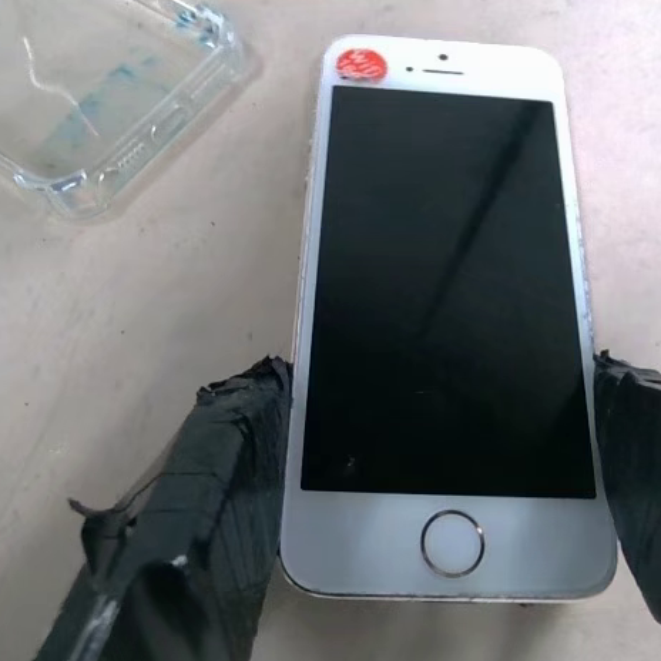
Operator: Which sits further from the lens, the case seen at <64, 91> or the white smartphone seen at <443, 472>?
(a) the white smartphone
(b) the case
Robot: (b)
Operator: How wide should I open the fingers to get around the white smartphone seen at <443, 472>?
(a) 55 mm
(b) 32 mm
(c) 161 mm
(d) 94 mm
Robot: (a)
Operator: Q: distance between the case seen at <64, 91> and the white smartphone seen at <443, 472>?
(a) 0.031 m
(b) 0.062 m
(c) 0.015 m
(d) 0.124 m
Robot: (d)
